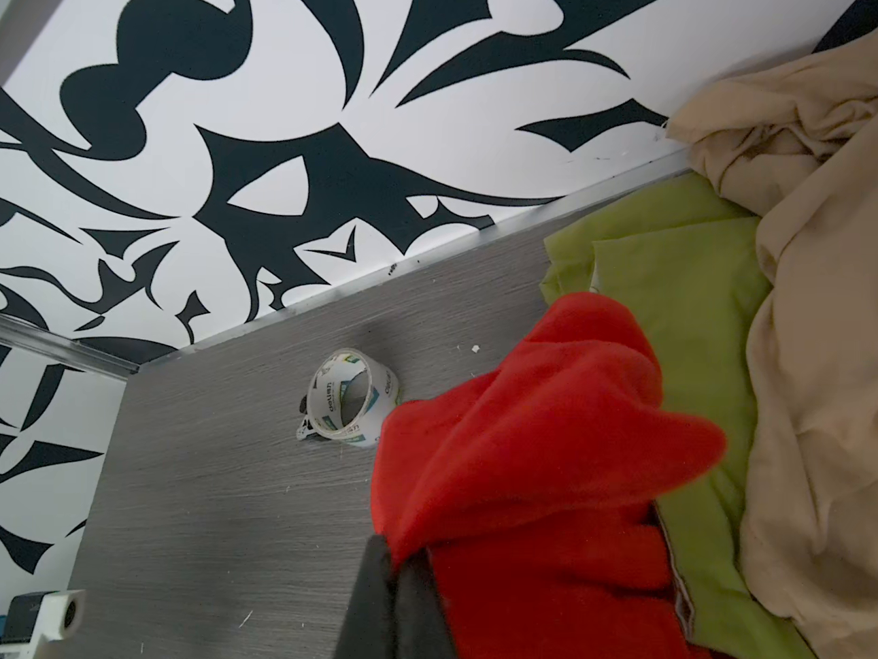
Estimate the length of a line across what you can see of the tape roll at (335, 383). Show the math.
True span: about 9.3 cm
Opposite edges: (343, 441), (363, 354)
Apparent span = sqrt((363 - 343)^2 + (441 - 354)^2) = 89 px
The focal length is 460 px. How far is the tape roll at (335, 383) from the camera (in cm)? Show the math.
Distance = focal length * true span / apparent span = 460 * 9.3 / 89 = 48.1 cm
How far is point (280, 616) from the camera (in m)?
0.451
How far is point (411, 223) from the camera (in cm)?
52.1
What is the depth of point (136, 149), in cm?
45.6
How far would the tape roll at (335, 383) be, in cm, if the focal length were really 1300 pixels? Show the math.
Distance = focal length * true span / apparent span = 1300 * 9.3 / 89 = 135.8 cm
